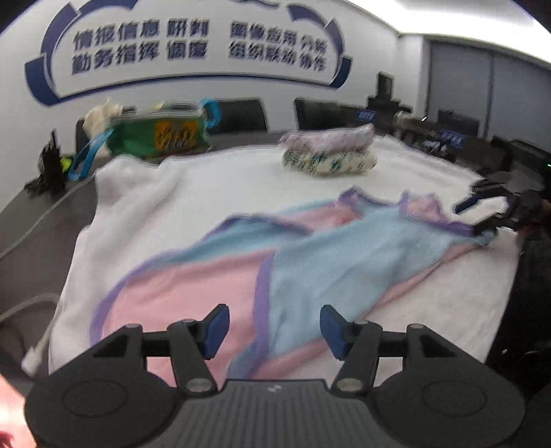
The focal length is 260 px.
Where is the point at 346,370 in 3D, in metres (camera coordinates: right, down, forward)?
(0.020, 0.035, 0.066)

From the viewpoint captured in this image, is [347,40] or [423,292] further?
[347,40]

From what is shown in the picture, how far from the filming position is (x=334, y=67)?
2.75 m

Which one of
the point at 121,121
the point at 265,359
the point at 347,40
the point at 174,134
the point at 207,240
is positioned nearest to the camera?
the point at 265,359

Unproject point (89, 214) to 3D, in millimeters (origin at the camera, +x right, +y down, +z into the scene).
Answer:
(-303, -57, 333)

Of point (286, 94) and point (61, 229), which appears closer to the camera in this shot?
point (61, 229)

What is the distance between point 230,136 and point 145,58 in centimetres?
182.0

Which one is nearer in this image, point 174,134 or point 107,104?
point 174,134

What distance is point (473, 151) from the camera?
1686 millimetres

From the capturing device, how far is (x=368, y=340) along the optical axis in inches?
3.31

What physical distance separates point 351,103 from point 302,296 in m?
3.85

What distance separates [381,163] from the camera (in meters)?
0.66

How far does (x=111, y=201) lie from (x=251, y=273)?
0.27 m

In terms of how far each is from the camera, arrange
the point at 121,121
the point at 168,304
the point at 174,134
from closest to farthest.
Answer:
the point at 168,304 → the point at 121,121 → the point at 174,134

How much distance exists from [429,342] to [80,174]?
78.8 centimetres

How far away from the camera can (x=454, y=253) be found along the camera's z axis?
26.6cm

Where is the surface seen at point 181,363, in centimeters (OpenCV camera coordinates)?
(-2.9, 3.5, 6.9)

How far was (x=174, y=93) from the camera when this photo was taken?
79.69 inches

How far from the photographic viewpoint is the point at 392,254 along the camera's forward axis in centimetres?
23.1

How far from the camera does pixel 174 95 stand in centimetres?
203.7

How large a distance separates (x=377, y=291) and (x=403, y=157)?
2.437 ft

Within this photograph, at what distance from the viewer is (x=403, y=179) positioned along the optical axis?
1.778 feet
